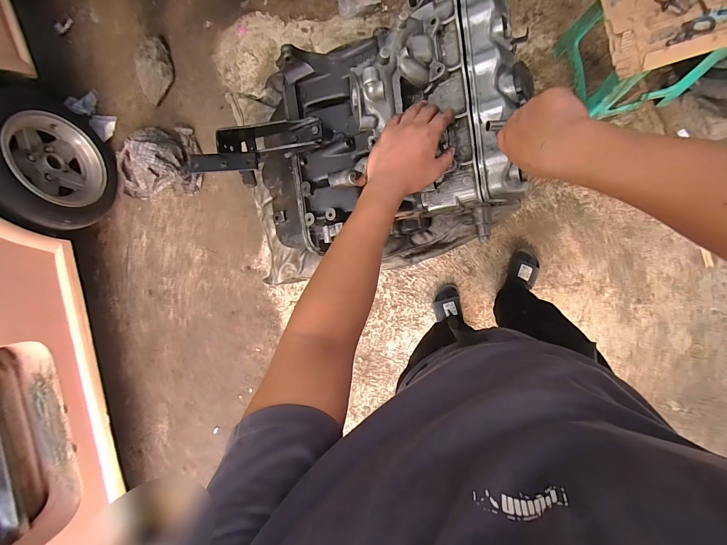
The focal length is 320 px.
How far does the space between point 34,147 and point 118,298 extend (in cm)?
65.2

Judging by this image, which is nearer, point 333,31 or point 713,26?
point 713,26

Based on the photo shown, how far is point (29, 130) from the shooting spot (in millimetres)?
1168

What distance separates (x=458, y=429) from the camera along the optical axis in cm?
24.3

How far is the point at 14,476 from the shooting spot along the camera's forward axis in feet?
3.92

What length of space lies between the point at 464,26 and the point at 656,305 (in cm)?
120.5

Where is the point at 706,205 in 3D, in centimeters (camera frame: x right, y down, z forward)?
(24.7, -4.8, 23.3)

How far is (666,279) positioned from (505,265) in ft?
1.77

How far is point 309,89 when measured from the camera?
60.7cm

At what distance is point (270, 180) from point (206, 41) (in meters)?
1.11

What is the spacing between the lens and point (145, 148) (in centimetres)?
121.7

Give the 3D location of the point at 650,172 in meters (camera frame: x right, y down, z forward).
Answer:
(0.226, -0.078, 0.255)

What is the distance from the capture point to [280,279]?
2.712 ft

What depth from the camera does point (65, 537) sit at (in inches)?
45.85

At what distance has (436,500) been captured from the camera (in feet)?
0.60

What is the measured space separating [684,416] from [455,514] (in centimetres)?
152.3

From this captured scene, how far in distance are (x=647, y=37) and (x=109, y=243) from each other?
1.98 metres

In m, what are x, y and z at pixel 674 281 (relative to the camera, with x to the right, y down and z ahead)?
(1.095, 0.030, 1.142)

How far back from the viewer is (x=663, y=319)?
1.14 metres

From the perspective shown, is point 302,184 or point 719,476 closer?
point 719,476

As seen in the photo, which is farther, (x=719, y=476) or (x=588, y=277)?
(x=588, y=277)

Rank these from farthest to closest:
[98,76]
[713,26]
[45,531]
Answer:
[98,76] → [45,531] → [713,26]

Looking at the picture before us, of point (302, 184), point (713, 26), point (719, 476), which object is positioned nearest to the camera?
point (719, 476)
